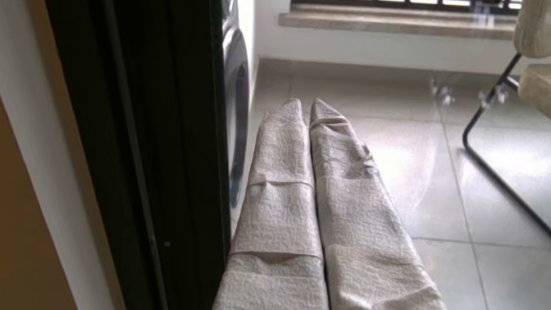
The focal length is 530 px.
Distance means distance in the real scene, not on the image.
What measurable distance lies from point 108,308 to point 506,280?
122.5 centimetres

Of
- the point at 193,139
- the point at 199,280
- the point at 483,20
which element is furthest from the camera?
the point at 483,20

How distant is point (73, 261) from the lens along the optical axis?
0.475 metres

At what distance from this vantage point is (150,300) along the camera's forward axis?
616 millimetres

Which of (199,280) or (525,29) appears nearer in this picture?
(199,280)

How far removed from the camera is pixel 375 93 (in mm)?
2104

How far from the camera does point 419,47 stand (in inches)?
82.43

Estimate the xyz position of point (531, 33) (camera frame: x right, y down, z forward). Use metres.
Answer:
(0.726, -0.345, 1.546)

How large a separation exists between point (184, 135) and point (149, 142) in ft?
0.120

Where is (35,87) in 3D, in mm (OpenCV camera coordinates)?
(-176, -49, 386)

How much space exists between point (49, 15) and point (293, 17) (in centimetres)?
170.8

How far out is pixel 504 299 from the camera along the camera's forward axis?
1.437 m

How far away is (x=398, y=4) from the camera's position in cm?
209.3

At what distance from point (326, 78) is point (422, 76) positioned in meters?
0.383

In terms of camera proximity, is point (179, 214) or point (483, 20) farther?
point (483, 20)

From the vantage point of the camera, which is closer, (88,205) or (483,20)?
(88,205)

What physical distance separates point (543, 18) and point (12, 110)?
5.007 ft

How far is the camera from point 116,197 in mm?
500

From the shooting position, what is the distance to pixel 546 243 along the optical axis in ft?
5.180

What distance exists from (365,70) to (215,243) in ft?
5.451

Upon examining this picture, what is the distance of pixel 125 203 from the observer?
1.665 feet

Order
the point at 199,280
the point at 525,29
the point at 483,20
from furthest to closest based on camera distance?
the point at 483,20
the point at 525,29
the point at 199,280

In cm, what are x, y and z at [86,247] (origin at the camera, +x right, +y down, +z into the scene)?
(-18.1, 8.9, 50.5)
